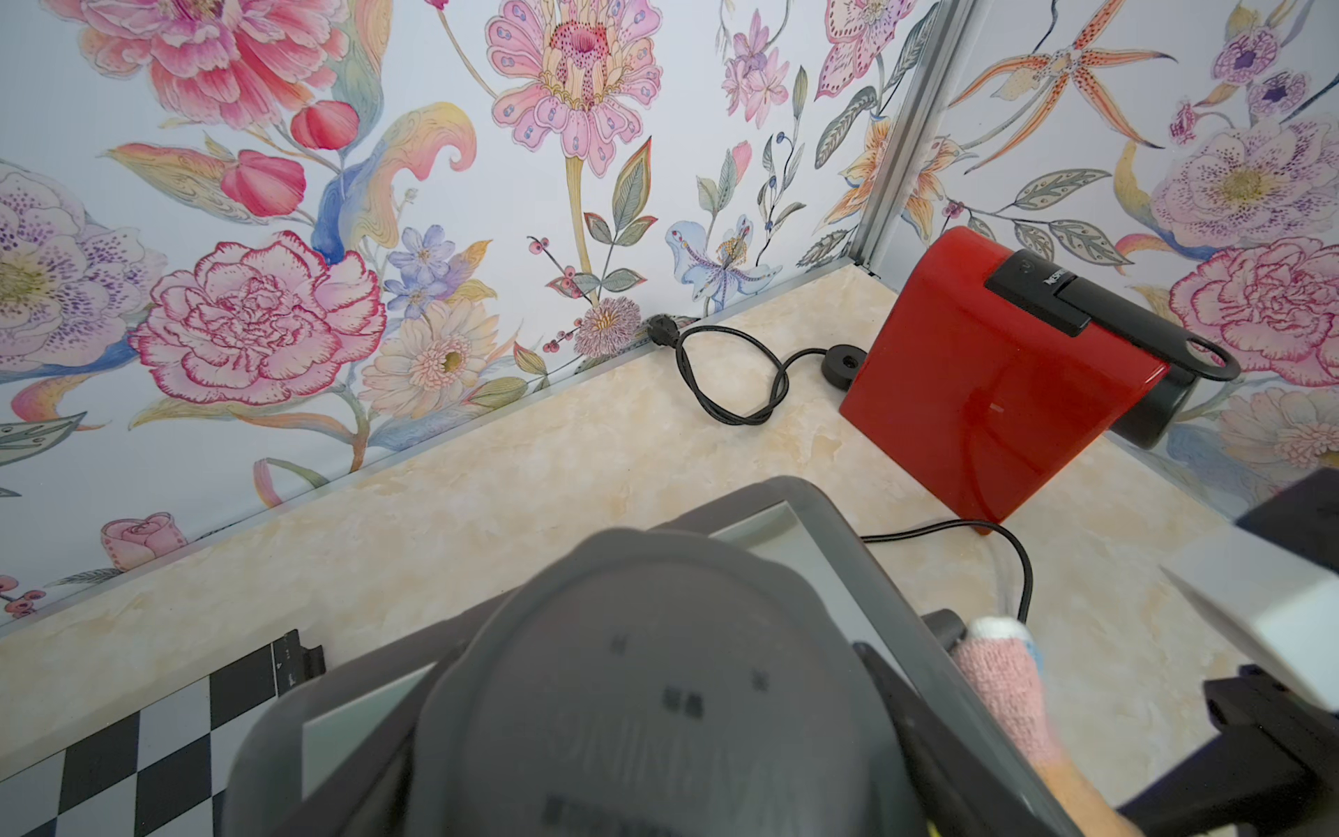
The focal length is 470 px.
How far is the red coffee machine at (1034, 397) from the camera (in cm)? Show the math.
Real size: about 20.9 cm
Edges: (974, 517), (1093, 283)
Size in the image = sqrt((1093 - 974)^2 + (517 - 283)^2) = 263 px
Distance from the camera = focal length * real size / size in the image = 470 * 20.9 / 263 = 37.3 cm
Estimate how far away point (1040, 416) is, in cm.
37.2
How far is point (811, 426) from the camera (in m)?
0.520
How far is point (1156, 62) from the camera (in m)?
0.455
